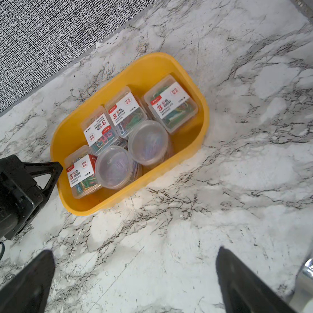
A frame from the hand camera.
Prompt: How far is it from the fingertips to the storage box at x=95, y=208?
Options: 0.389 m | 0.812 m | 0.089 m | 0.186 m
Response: 0.186 m

